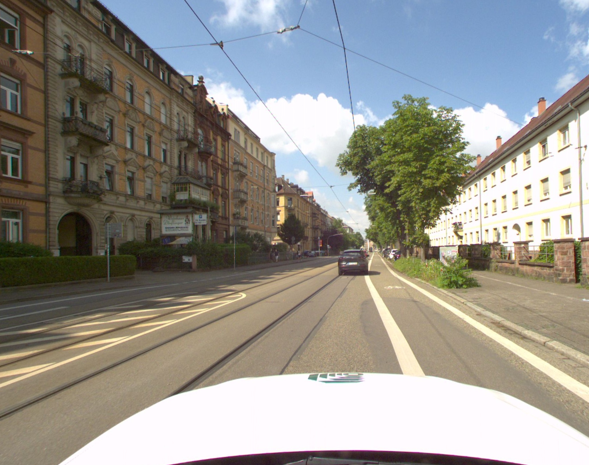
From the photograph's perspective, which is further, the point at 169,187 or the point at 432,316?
the point at 169,187

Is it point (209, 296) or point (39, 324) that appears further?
point (209, 296)

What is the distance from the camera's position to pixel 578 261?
11281 millimetres

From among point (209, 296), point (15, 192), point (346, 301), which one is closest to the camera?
point (346, 301)

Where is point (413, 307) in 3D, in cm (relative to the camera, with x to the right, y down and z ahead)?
(304, 188, 820)

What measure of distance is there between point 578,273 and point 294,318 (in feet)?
36.4

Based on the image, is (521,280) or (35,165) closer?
(521,280)

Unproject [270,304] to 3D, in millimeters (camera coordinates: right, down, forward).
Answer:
(-639, 2043, 9748)

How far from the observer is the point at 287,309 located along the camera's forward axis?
886 centimetres

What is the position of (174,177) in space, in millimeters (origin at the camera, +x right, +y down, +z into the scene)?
(-11352, -5182, 34331)

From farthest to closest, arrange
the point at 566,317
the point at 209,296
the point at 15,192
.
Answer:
the point at 15,192
the point at 209,296
the point at 566,317

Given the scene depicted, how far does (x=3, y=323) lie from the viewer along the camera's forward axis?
8.28 metres

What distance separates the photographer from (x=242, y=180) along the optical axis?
50.6m

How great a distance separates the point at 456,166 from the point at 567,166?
34.5ft

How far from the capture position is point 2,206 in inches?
774

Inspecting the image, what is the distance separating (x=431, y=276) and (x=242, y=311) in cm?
964

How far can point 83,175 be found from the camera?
82.4ft

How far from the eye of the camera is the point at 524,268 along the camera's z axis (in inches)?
561

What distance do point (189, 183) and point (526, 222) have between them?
30427mm

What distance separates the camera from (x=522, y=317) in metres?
6.63

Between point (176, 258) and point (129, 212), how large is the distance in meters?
6.32

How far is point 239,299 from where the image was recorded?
11.1 m

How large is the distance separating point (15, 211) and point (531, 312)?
2455cm
